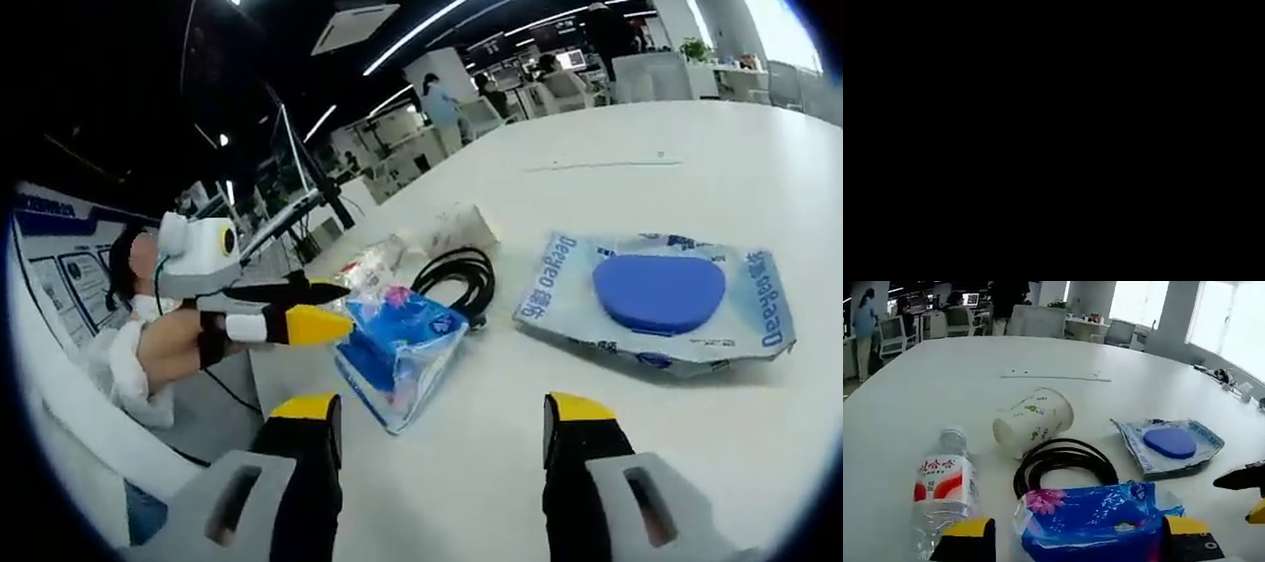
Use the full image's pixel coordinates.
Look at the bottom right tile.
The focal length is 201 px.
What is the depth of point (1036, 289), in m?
4.715
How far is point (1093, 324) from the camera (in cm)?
318.7
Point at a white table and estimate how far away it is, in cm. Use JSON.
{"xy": [957, 387], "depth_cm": 35.7}
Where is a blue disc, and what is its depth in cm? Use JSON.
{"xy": [1172, 443], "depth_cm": 29.6}
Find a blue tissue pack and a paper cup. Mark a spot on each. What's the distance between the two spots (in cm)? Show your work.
Blue tissue pack: at (1090, 542), depth: about 12.9 cm
Paper cup: at (1033, 422), depth: about 21.4 cm
Gap across the image: about 10.7 cm
Depth gap = 21.4 - 12.9 = 8.5 cm
Straight-line distance = sqrt(gap across the image^2 + depth gap^2) = sqrt(10.7^2 + 8.5^2) = 13.7 cm
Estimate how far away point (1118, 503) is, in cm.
17.1
